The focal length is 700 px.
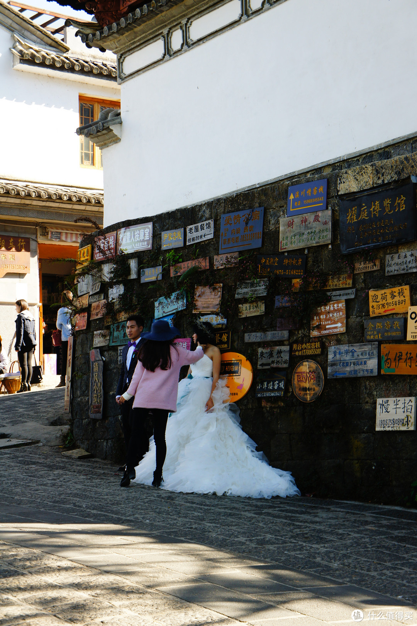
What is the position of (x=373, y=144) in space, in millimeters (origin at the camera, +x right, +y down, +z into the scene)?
(1905, -1948, 8102)

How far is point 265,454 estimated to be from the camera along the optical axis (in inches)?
292

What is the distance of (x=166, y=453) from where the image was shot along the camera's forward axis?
757 cm

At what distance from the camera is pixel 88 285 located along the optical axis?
1034 cm

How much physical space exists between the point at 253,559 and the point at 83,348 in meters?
6.36

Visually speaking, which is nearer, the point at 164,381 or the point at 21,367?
the point at 164,381

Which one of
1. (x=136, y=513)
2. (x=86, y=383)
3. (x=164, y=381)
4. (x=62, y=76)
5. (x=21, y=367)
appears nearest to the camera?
(x=136, y=513)

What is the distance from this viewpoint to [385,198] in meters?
6.57

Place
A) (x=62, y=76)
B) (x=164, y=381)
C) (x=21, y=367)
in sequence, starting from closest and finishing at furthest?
(x=164, y=381)
(x=21, y=367)
(x=62, y=76)

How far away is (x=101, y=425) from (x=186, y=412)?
2.23 metres

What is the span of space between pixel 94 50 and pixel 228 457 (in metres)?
16.6

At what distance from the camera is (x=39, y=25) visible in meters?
19.9

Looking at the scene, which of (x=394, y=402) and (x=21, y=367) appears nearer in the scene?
(x=394, y=402)

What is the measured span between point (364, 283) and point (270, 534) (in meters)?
2.69

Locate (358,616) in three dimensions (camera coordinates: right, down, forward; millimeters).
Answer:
(748, 1519, 3516)

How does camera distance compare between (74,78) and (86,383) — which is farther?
(74,78)

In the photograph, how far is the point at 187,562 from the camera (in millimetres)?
4227

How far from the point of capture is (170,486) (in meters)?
7.04

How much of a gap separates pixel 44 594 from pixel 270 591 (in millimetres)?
1188

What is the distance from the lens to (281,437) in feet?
23.9

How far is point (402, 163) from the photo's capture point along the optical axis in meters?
6.48

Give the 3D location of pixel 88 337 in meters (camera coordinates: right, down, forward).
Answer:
(-1.74, 0.35, 10.23)

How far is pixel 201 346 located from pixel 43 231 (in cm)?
1153
